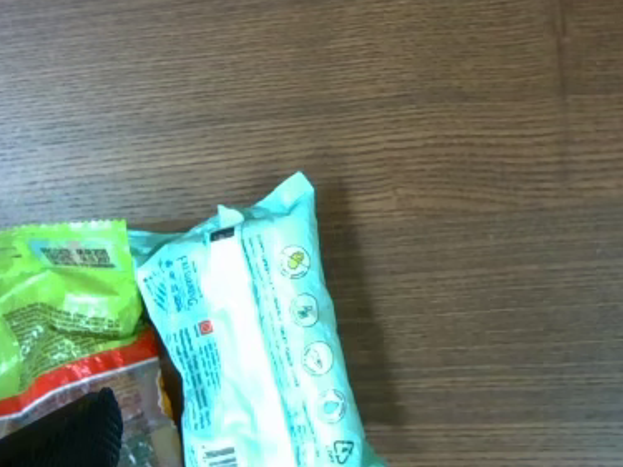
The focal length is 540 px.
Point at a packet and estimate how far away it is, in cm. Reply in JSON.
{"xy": [238, 299], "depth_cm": 20.7}
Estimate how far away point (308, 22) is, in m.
0.237
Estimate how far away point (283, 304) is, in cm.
20.5
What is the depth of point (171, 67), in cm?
23.8
